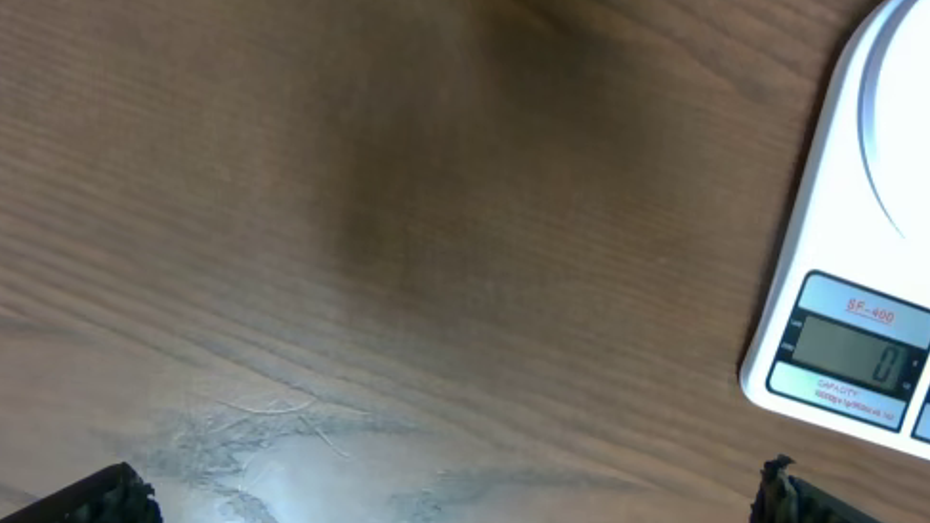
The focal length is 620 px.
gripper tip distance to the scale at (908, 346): 25.8 centimetres
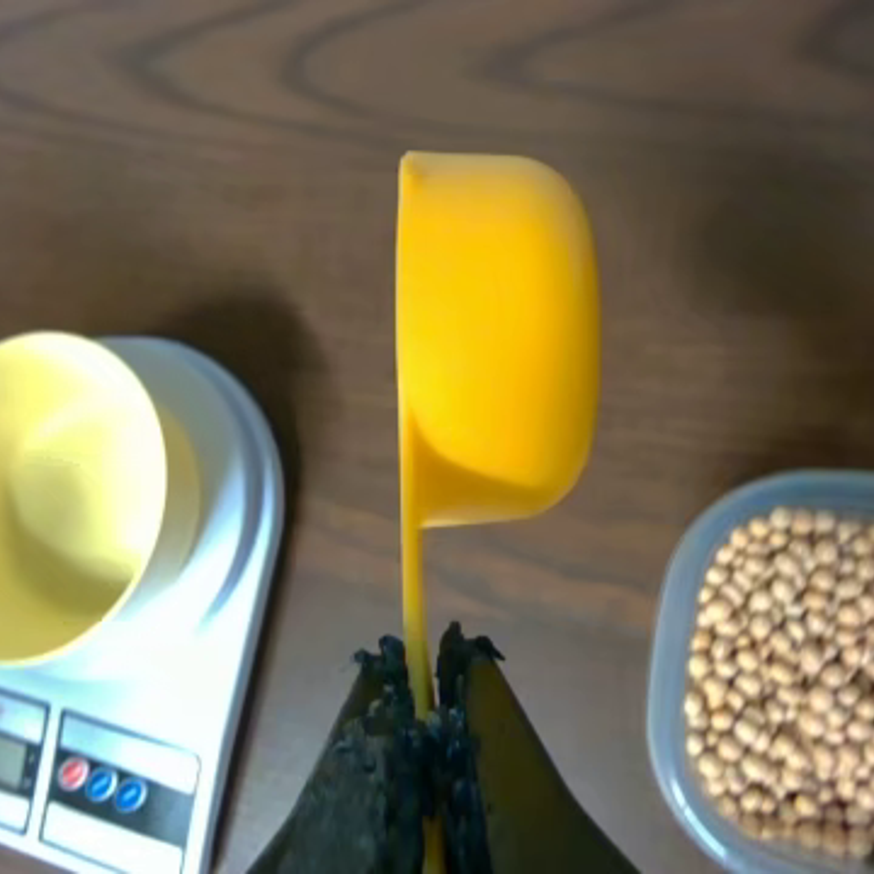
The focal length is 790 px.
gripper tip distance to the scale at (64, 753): 28.5 centimetres
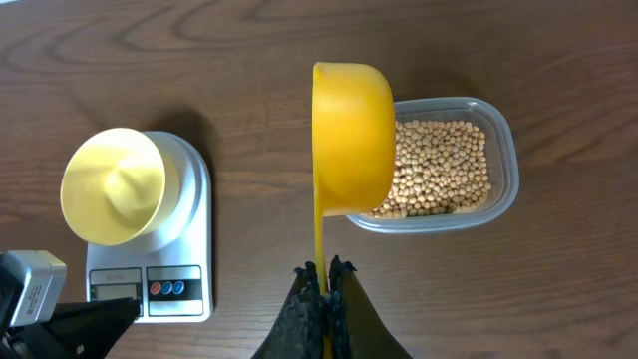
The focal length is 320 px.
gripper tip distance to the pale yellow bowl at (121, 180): 35.3 centimetres
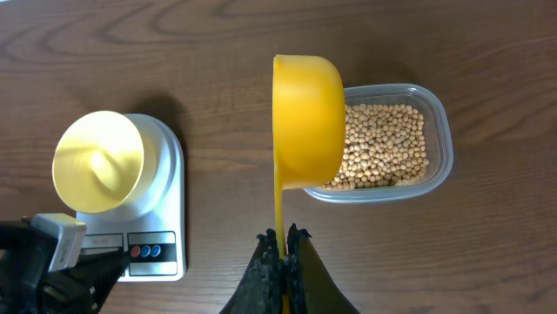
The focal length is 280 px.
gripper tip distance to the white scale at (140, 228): 32.4 centimetres
